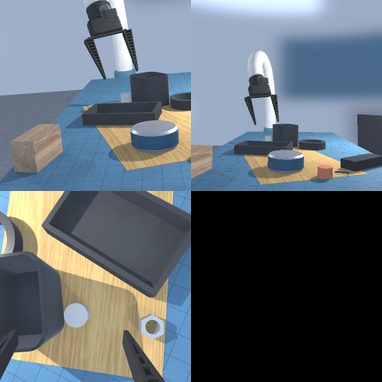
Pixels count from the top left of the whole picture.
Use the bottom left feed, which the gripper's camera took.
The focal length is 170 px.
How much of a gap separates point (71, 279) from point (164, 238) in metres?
0.134

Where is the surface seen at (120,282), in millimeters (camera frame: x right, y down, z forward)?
(33, -6, 229)

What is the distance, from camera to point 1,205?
0.246 meters

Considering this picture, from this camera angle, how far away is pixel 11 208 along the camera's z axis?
0.244 metres

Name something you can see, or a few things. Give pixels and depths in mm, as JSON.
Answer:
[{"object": "cylinder", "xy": [76, 314], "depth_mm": 191}, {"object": "tray", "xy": [124, 233], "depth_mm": 232}, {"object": "bin", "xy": [13, 301], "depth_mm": 228}, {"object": "nut", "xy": [158, 327], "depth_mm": 214}]

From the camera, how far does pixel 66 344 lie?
0.223m

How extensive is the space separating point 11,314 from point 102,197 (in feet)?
0.681

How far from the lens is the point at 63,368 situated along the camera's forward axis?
0.221 m

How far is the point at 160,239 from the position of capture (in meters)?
0.230

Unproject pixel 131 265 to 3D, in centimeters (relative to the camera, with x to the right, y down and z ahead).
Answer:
(4.7, -2.8, 22.8)

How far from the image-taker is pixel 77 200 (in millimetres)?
239

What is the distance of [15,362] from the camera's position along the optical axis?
0.732 ft

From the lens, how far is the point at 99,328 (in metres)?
0.224
